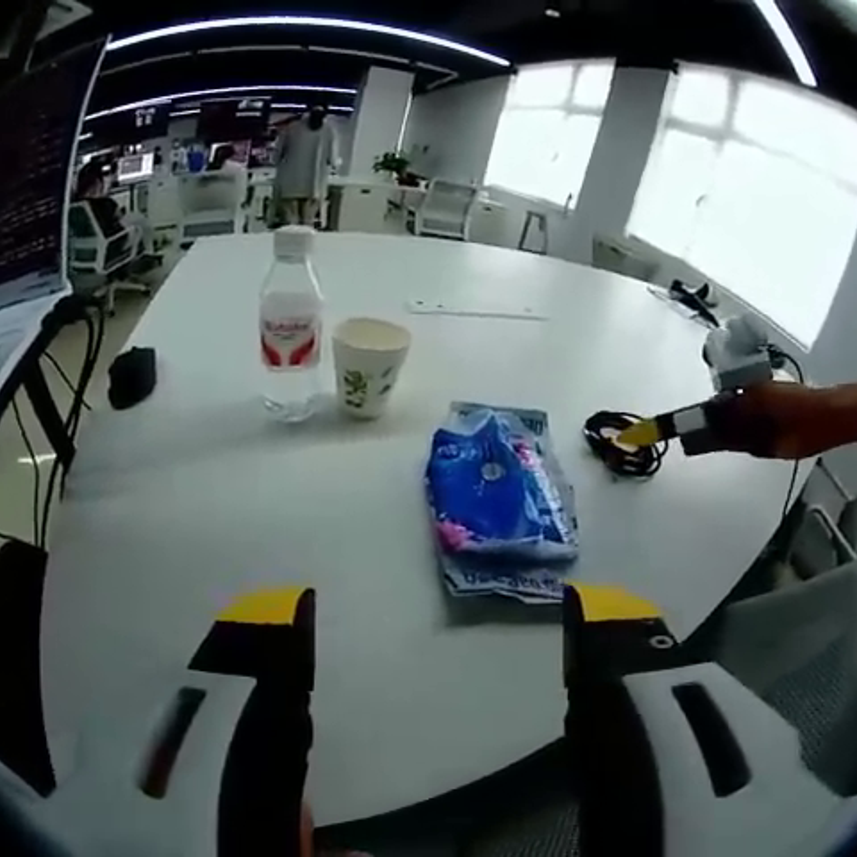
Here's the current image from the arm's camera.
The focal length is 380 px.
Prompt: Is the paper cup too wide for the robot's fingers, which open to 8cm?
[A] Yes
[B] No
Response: [B] No

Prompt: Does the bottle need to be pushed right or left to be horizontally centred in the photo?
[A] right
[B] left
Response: [A] right

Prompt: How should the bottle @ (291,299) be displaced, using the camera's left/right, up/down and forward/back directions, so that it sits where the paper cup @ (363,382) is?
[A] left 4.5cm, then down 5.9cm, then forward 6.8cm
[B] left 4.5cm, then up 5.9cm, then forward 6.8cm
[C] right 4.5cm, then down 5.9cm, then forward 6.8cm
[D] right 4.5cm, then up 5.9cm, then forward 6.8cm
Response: [C] right 4.5cm, then down 5.9cm, then forward 6.8cm

